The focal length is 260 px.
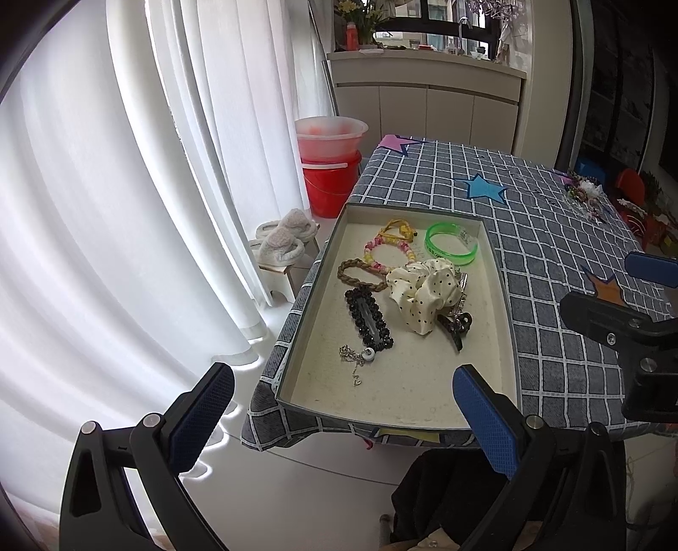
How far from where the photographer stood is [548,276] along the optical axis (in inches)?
11.75

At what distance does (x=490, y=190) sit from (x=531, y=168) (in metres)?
0.28

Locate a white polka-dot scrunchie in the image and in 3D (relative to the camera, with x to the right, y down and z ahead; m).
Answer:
(424, 293), at (0.078, 0.003, 0.240)

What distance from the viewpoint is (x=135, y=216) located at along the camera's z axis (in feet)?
1.19

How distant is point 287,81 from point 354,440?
130.9 cm

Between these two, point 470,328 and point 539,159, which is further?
point 539,159

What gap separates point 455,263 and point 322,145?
96.5cm

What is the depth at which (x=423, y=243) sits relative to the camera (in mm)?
347

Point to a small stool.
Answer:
(284,282)

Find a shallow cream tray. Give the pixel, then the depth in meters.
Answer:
[493,273], 0.285 meters

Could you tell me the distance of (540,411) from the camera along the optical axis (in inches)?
7.50

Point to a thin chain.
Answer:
(356, 356)

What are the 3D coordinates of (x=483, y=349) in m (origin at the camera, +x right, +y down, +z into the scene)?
(0.149, 0.063, 0.243)

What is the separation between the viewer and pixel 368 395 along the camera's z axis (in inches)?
8.94

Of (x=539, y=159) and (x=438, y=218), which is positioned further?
(x=539, y=159)

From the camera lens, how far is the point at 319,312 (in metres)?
0.29

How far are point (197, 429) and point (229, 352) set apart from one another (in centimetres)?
78.8

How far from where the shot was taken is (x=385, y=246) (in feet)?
1.16

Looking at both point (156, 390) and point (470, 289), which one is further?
point (156, 390)

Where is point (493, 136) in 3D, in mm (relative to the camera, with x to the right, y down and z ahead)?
(955, -965, 1229)

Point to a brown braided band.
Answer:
(360,276)

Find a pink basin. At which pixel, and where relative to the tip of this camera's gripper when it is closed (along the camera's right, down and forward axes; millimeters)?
(330, 146), offset (-49, -676, 910)

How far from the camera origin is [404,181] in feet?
1.59
